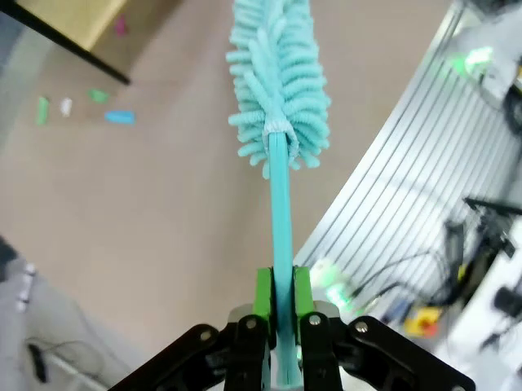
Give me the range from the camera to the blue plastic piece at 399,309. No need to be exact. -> around 683 mm
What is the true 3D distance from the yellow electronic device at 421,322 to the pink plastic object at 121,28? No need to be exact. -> around 923 mm
